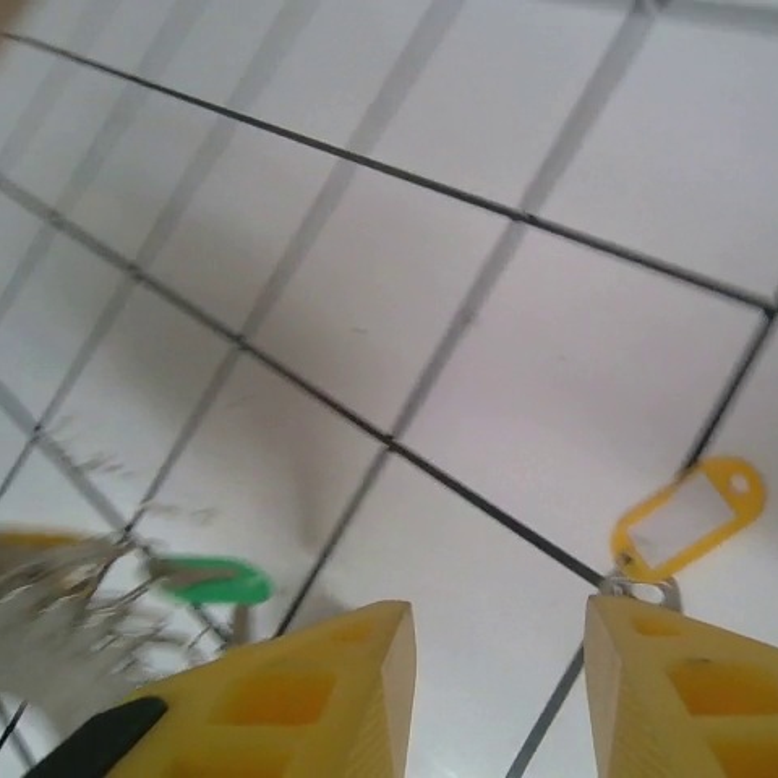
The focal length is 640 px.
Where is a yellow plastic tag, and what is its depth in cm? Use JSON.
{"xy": [715, 501], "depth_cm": 18.9}
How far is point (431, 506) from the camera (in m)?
0.227
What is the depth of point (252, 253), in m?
0.305
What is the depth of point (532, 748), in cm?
19.1
